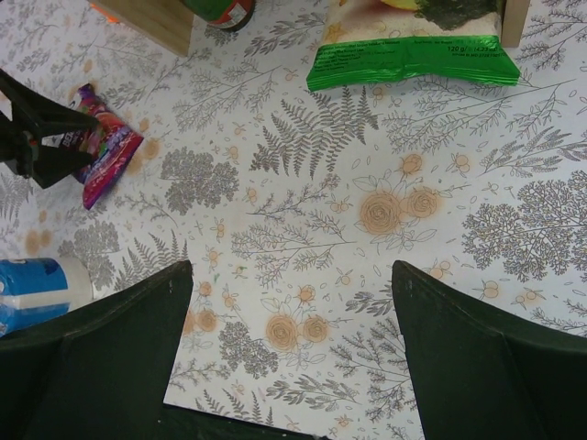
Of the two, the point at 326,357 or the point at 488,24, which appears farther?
the point at 326,357

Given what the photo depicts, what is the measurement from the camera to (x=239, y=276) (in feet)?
1.413

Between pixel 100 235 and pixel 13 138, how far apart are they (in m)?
0.175

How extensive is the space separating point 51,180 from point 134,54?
0.708ft

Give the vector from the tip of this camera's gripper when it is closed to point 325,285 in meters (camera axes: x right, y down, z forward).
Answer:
(0.035, 0.046, 0.234)

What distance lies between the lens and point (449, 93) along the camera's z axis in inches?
13.13

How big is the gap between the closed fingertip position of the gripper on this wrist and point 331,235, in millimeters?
236

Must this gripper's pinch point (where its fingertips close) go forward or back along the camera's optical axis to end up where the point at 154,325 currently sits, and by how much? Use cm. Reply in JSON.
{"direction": "back", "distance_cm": 4.0}

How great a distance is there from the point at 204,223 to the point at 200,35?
0.247 m

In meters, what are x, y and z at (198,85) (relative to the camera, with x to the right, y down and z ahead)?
(-0.124, -0.181, 0.468)

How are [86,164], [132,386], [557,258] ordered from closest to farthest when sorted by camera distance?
[132,386]
[557,258]
[86,164]

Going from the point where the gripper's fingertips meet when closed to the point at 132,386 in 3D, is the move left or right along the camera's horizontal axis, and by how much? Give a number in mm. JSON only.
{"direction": "left", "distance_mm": 42}

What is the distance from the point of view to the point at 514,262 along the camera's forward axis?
0.307 meters

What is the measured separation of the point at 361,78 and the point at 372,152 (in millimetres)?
72

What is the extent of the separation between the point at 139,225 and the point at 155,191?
56mm

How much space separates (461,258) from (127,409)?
12.00 inches

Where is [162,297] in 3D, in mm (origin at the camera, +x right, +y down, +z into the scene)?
(-42, 24, 116)

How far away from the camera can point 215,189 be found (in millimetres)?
450

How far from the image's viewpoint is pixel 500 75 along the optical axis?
285 millimetres

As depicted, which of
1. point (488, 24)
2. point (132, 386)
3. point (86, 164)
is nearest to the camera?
point (132, 386)

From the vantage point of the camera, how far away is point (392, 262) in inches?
13.89

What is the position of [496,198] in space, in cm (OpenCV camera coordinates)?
(17.8, -2.3, 31.5)

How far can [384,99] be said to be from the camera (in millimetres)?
361

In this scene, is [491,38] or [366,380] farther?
[366,380]

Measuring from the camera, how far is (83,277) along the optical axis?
54.6 cm

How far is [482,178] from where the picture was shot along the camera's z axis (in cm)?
32.0

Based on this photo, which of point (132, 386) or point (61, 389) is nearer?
point (61, 389)
